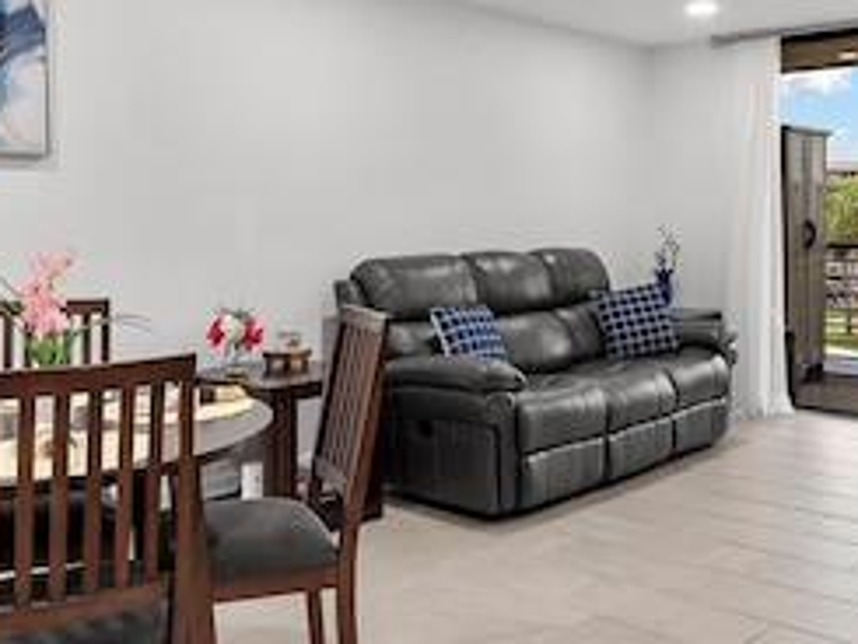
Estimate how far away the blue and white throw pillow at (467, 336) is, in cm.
493.4
